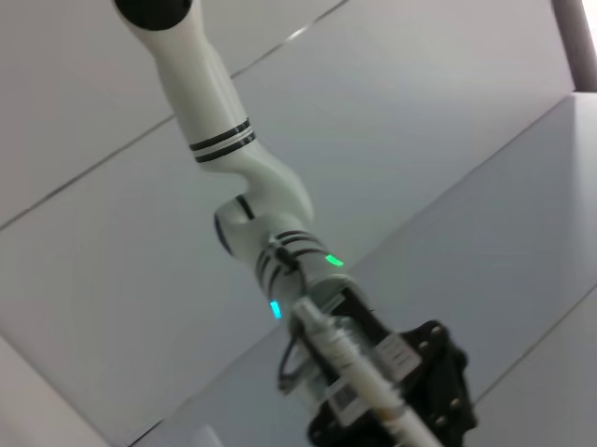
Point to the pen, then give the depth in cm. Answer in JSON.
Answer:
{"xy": [366, 375], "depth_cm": 32.6}

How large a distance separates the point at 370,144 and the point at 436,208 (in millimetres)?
184

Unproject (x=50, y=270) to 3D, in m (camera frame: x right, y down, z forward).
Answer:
(-0.364, 0.066, 0.817)

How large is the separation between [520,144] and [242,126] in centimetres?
77.7

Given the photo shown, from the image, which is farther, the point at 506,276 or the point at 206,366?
the point at 206,366

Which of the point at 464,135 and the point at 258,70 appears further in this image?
the point at 464,135

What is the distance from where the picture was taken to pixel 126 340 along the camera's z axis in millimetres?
892

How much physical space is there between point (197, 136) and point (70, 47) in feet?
1.246

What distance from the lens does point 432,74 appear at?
3.346ft

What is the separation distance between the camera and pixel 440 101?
1.044 meters

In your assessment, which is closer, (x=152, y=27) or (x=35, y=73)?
(x=152, y=27)

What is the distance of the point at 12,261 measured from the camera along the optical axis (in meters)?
0.791

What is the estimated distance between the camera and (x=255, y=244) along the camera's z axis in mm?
502

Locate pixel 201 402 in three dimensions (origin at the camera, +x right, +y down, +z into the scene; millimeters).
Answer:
(-168, 291, 928)

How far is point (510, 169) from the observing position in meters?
1.055

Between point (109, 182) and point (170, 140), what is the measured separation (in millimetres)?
107

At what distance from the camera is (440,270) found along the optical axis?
91.5 cm

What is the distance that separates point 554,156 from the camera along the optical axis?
102.3 centimetres
